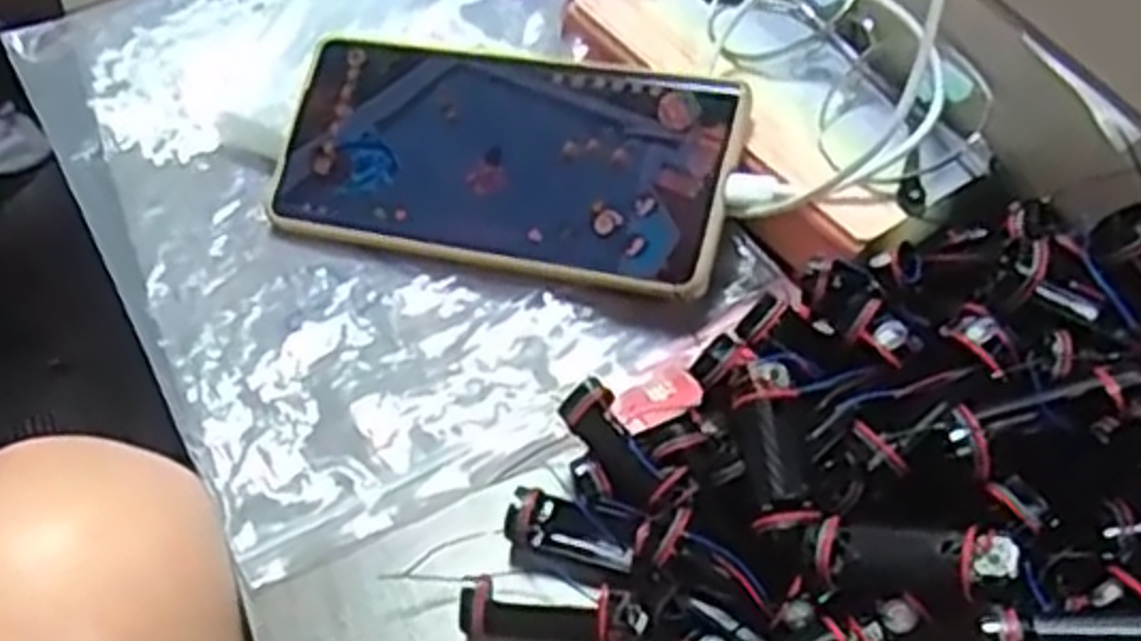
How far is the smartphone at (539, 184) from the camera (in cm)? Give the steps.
Edge pixels: (290, 126), (725, 199)
True size across the view ≈ 15.1 cm
Apparent size = √((725 - 290)² + (199 - 126)²) = 441 px
Focal length ≈ 1230 px
Distance = focal length · true size / apparent size = 1230 · 15.1 / 441 = 42.1 cm
